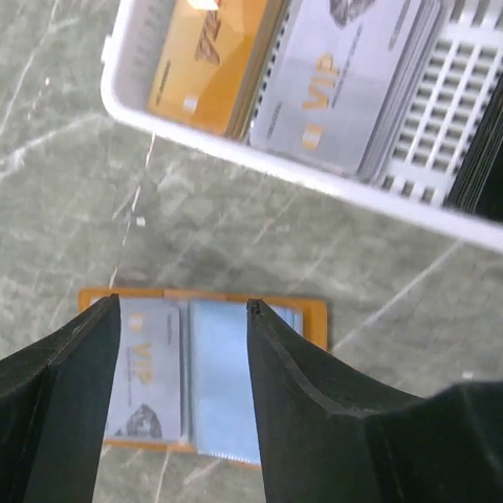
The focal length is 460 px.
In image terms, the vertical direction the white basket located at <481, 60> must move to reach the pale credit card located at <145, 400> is down.
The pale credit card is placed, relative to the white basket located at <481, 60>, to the left in this shot.
